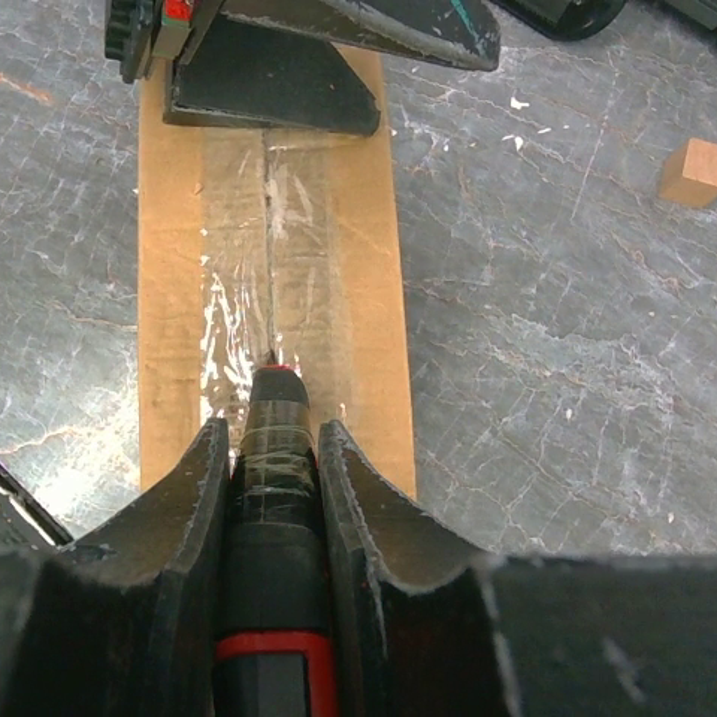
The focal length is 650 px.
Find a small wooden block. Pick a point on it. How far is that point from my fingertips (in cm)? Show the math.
Where the fingertips would meet: pixel (278, 433), depth: about 15.0 cm
Small wooden block: pixel (696, 169), depth: about 34.3 cm
Forward = object depth - fingertip depth = 34.3 - 15.0 = 19.3 cm
Right of the fingertips: about 22.2 cm
Down from the fingertips: about -11.9 cm
Distance = sqrt(forward^2 + right^2 + down^2) = sqrt(19.3^2 + 22.2^2 + (-11.9)^2) = 31.7 cm
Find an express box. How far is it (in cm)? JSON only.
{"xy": [357, 284], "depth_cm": 23.6}
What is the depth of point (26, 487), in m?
0.340
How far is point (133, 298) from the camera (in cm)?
36.0
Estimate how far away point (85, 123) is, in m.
0.380
